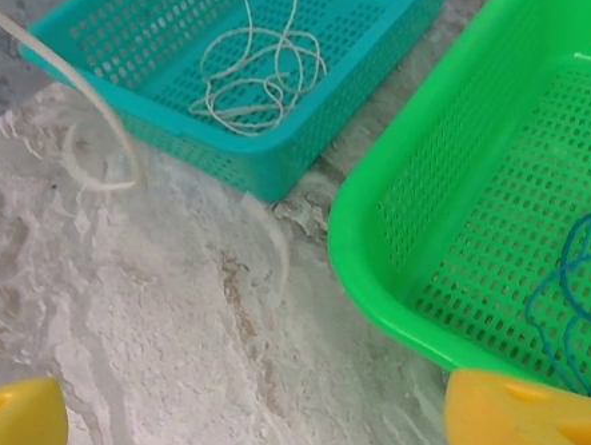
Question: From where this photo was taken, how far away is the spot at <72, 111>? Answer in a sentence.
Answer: As far as I can tell, the spot at <72, 111> is 0.493 m from the camera.

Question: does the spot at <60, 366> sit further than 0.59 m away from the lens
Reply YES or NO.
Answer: NO

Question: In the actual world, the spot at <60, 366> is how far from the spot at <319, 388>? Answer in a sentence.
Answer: Measured in 3D, the distance from the spot at <60, 366> to the spot at <319, 388> is 0.172 m.

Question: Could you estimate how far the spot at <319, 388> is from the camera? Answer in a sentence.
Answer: Relative to the camera, the spot at <319, 388> sits at a depth of 0.317 m.

